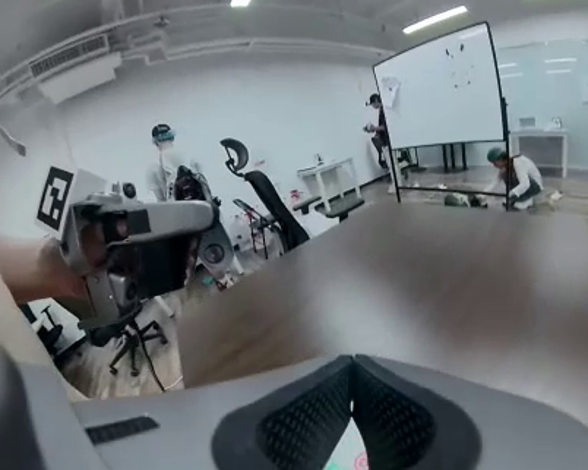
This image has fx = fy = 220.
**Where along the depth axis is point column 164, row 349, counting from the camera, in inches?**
73.0 inches

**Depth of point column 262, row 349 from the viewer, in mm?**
343 millimetres

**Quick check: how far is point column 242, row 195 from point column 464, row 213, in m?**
3.213 metres

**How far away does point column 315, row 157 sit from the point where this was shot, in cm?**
387.6 centimetres

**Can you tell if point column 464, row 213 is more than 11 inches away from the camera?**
yes

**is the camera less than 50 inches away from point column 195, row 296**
no

